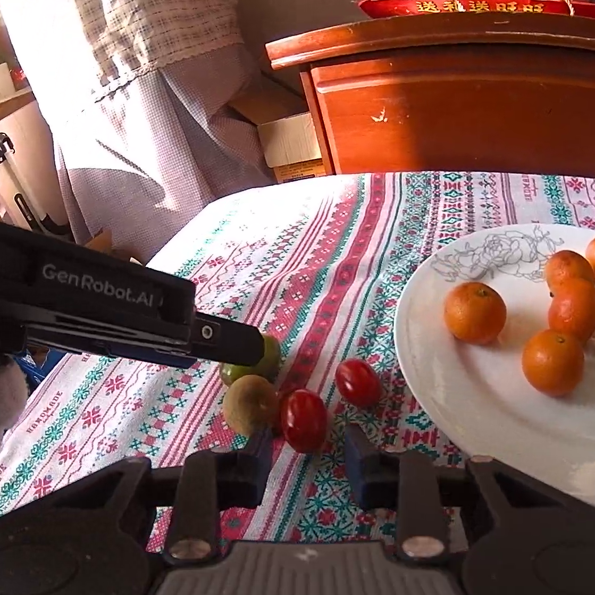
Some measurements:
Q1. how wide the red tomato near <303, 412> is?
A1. 0.8 inches

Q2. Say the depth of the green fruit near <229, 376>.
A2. 7.7 inches

